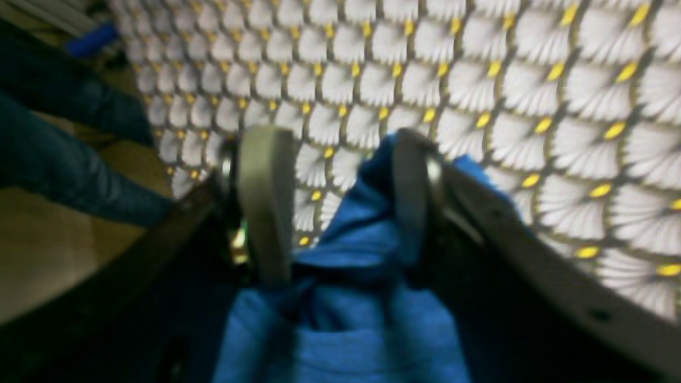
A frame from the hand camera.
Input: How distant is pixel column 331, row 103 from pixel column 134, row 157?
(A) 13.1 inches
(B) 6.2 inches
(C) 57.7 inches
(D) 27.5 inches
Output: C
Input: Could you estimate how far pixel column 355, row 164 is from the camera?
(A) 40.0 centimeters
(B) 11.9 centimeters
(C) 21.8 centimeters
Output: C
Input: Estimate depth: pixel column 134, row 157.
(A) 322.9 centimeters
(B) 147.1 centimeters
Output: B
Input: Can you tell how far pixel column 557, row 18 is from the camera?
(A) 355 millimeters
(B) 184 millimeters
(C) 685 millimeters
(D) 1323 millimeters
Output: B
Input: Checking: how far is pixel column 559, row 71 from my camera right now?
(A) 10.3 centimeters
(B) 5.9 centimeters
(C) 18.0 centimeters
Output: C
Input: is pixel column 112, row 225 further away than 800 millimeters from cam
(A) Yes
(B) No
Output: A
